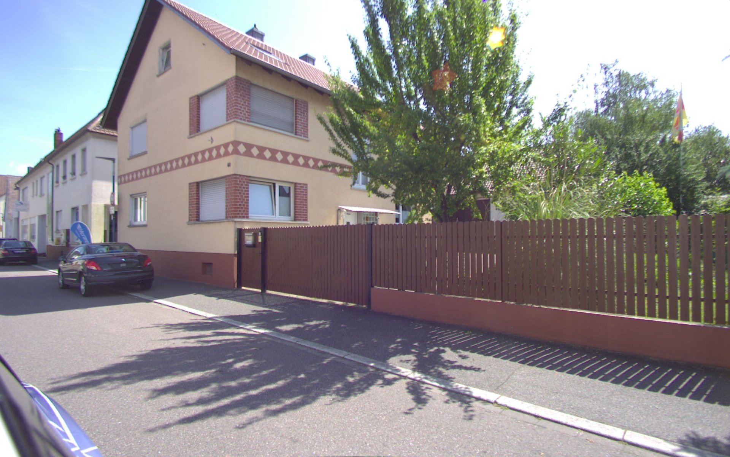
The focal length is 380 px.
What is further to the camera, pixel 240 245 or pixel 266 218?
pixel 266 218

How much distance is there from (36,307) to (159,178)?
670 cm

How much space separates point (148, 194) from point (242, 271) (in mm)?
6929

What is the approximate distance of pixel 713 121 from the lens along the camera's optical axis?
22.8 meters

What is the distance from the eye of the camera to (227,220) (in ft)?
36.2

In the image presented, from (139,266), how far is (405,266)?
789 centimetres

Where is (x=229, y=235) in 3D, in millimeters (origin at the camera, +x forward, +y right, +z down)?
(10973, -3750, 224)

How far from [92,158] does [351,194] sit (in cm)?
1514

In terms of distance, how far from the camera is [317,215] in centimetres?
1337

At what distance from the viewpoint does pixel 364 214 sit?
611 inches

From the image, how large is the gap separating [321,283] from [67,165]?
78.4ft

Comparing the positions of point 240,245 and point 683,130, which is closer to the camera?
point 240,245

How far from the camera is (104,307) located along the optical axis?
28.3 feet

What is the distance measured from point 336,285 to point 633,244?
5294 mm

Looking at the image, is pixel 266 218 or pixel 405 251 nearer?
pixel 405 251

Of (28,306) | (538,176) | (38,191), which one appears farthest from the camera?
(38,191)

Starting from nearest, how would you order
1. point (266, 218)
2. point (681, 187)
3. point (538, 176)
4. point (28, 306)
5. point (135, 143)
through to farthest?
1. point (538, 176)
2. point (28, 306)
3. point (266, 218)
4. point (135, 143)
5. point (681, 187)

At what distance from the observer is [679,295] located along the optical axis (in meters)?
4.38

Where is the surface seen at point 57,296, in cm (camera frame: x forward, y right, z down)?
(1040, -828, 183)

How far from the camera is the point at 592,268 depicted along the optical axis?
16.4 feet

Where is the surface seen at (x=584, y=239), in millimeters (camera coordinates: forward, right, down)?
(5002, 2970, 155)

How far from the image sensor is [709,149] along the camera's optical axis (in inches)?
900

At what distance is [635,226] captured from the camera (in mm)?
4602
